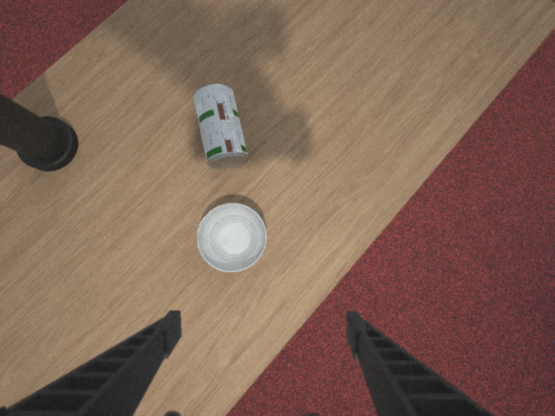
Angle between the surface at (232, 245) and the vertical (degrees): 90
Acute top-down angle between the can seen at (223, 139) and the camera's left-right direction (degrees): 77
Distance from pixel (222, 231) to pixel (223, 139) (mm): 147
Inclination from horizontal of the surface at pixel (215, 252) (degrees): 48
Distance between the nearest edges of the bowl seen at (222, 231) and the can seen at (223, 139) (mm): 66
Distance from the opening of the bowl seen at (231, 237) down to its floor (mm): 41
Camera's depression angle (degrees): 80
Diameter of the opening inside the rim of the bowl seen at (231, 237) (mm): 101
